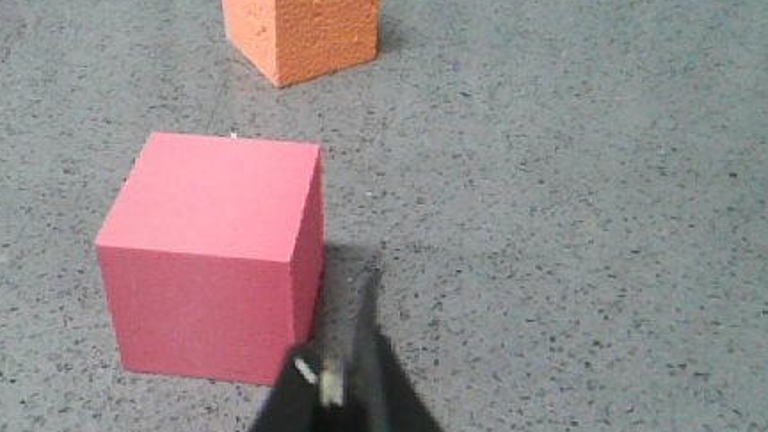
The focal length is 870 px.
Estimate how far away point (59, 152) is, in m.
0.406
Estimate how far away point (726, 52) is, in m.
0.466
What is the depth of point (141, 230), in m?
0.272
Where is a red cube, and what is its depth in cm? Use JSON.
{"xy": [212, 233], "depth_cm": 27.0}
